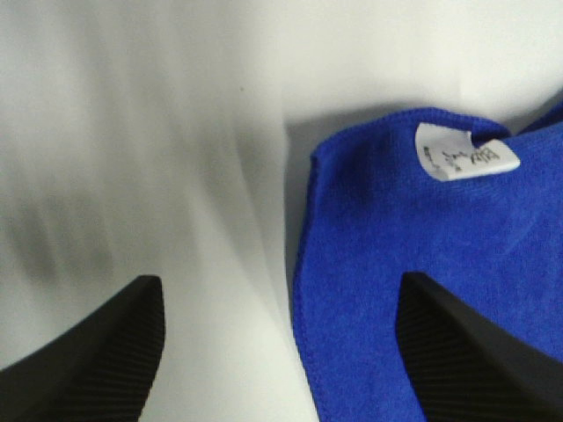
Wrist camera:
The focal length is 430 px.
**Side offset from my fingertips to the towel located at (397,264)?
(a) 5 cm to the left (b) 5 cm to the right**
b

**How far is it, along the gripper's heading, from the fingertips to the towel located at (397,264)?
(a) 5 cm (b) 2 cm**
a

